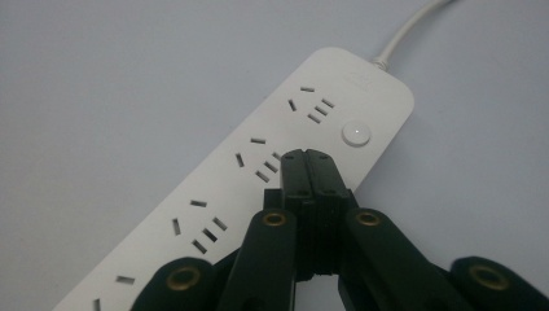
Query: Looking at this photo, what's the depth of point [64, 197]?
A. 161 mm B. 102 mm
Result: A.
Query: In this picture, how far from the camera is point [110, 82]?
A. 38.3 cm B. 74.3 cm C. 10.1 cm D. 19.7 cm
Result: D.
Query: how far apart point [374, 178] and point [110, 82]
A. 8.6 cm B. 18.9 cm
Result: B.
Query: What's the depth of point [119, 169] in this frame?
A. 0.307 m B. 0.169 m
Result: B.
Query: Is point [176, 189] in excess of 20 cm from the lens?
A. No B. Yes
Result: A.
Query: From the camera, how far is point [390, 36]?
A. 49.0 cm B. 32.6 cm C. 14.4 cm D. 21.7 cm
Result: D.
